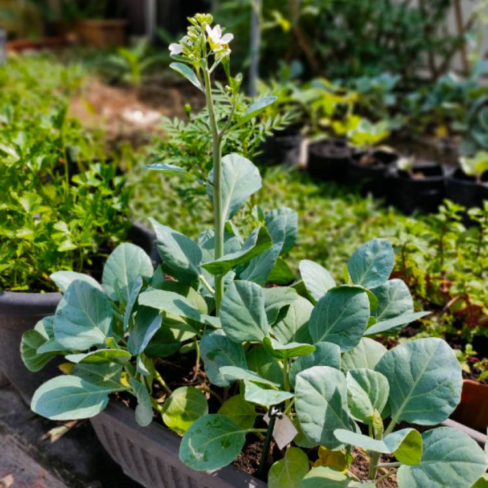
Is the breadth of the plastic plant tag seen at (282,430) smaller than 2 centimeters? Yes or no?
no
